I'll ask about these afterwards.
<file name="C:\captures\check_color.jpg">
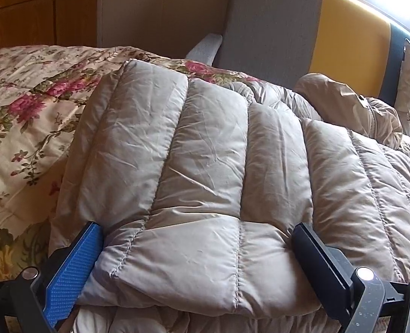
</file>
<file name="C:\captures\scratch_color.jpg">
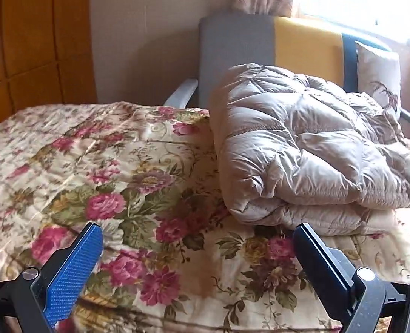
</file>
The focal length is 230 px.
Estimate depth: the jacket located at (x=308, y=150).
22.2 centimetres
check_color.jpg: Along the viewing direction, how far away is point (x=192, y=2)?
98.0 centimetres
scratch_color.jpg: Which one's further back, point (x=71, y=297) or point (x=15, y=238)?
point (x=15, y=238)
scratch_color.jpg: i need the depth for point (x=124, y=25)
125.8 centimetres
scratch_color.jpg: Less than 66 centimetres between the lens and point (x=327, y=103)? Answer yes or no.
yes
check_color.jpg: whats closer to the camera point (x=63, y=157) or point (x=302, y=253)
point (x=302, y=253)
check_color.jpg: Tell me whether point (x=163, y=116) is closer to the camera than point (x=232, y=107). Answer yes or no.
yes
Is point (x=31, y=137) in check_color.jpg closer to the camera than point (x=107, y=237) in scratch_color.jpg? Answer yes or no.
yes
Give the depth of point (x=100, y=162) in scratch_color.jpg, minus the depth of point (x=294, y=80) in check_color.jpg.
-49.5 centimetres
